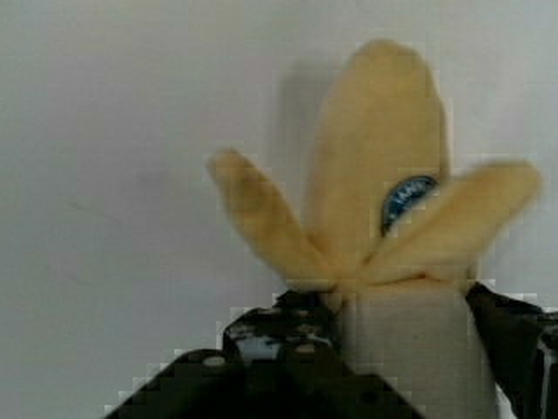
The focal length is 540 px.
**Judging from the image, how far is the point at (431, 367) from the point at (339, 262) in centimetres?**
approximately 3.8cm

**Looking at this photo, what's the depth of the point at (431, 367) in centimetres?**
approximately 14.0cm

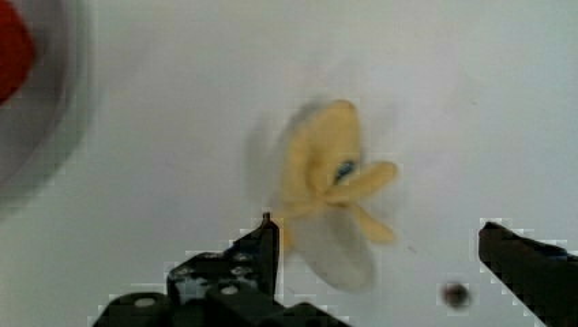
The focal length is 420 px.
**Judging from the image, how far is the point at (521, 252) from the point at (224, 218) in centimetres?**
approximately 17.7cm

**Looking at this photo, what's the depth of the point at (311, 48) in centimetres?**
approximately 27.7cm

